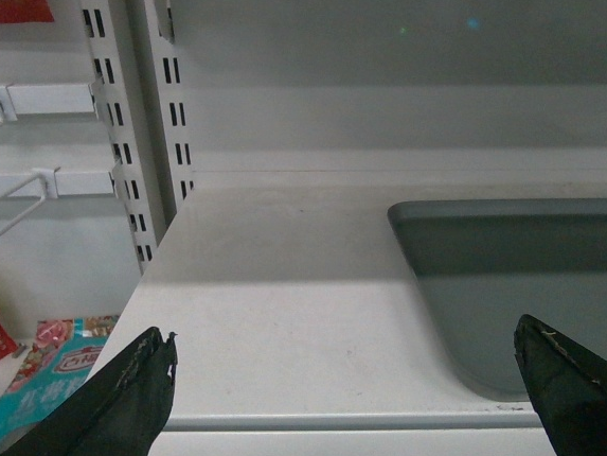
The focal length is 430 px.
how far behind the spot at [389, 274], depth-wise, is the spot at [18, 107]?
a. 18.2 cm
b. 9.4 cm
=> b
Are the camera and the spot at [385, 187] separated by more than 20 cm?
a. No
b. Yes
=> b
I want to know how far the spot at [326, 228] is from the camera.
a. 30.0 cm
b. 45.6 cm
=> b
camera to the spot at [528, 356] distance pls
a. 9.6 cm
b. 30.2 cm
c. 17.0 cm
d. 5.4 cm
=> a
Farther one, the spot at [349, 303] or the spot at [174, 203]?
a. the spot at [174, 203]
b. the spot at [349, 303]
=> a
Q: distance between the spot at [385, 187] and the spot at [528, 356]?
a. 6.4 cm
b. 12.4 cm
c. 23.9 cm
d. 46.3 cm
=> d
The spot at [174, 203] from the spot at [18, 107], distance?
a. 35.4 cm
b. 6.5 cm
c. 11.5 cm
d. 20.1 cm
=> d
